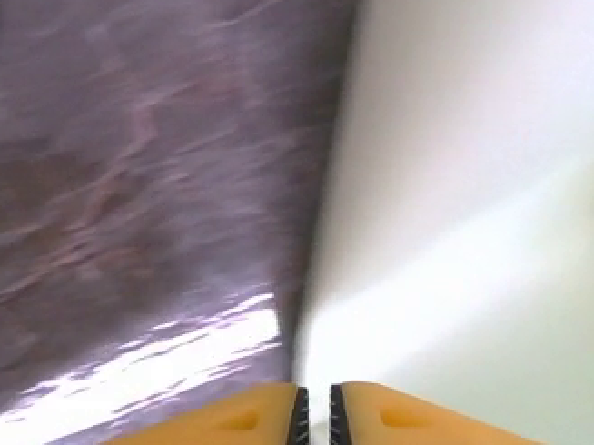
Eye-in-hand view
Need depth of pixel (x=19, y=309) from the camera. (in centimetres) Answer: Close to 10.1 centimetres.
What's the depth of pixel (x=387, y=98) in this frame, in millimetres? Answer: Looks like 122 millimetres.
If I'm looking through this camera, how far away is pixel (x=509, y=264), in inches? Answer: It's about 5.7 inches away.
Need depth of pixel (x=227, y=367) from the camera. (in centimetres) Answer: Around 12.1 centimetres.
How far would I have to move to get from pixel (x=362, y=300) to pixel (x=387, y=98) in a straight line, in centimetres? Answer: 3.6 centimetres or so.
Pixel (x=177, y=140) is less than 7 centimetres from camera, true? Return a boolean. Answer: False
